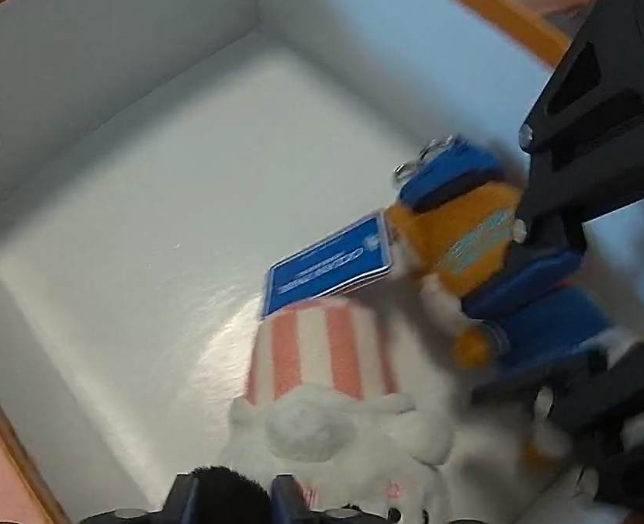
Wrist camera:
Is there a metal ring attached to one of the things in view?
Yes, there is.
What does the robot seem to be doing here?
It seems to be picking up or placing plush toys in a box.
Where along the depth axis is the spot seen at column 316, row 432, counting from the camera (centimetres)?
15.0
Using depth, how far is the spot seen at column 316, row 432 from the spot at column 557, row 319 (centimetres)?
8.9
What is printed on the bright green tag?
The tag is blue rather than green, and its pale printing is too blurry to read.
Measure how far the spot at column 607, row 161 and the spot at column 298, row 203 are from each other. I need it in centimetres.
18.1
